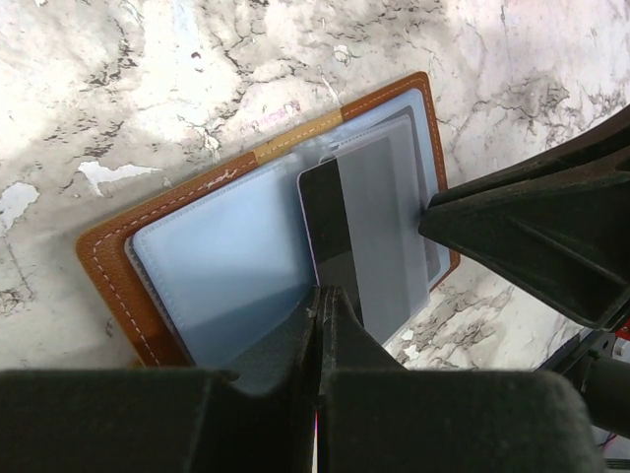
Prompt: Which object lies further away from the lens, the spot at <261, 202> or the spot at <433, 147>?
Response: spot at <433, 147>

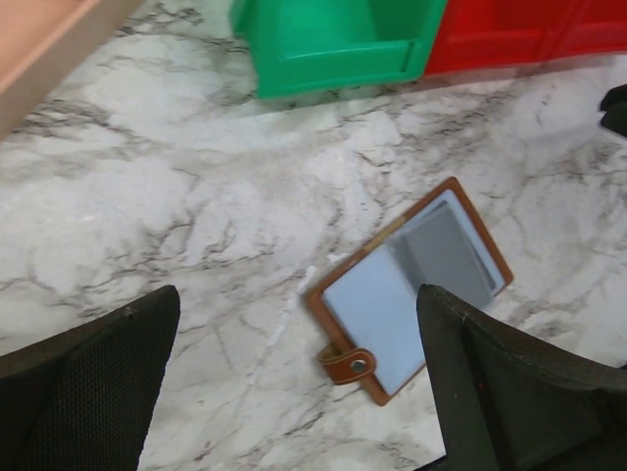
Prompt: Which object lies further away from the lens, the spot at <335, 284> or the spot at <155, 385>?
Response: spot at <335, 284>

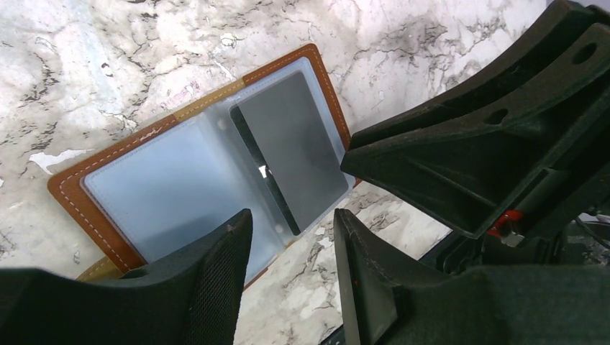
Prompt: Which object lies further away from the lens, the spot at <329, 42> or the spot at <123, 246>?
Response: spot at <329, 42>

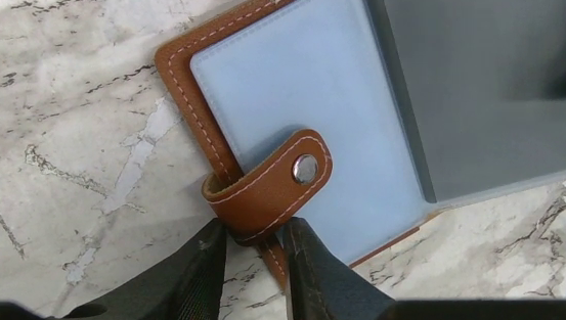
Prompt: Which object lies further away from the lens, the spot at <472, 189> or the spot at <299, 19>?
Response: spot at <472, 189>

